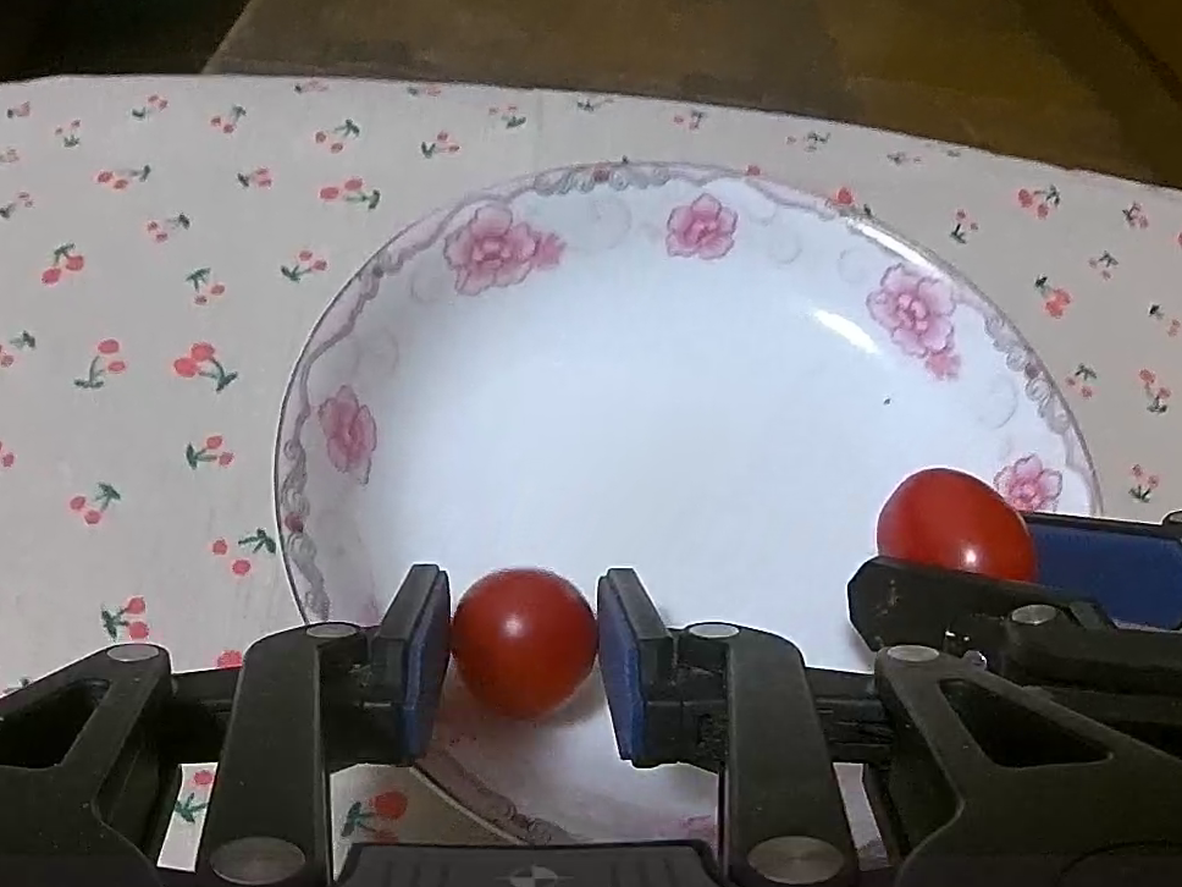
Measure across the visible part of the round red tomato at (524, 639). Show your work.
Physical size ≈ 2.6 cm
Edge pixels: (524, 568), (524, 721)
Apparent size = 721 - 568 = 153 px
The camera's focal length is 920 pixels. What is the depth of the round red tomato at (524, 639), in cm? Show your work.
Depth = focal length × physical size / apparent size = 920 × 2.6 / 153 = 15.6 cm
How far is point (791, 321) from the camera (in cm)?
24.6
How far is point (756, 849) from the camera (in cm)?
6.2
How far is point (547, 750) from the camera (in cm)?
16.2
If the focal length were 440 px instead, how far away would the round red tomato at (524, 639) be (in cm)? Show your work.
Depth = focal length × physical size / apparent size = 440 × 2.6 / 153 = 7.5 cm
